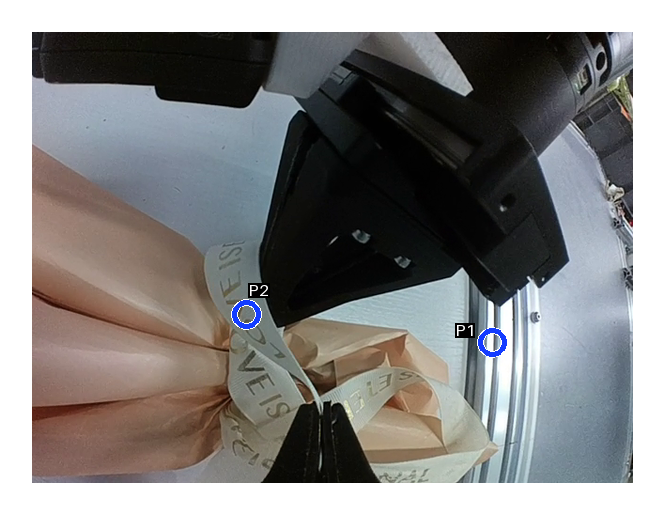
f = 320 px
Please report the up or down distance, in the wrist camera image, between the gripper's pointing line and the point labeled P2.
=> Up by 0.7 inches.
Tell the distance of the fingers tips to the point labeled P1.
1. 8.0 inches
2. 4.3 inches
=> 1
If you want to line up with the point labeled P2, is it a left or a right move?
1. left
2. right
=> 1
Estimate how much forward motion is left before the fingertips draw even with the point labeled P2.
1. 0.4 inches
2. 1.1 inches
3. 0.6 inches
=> 2
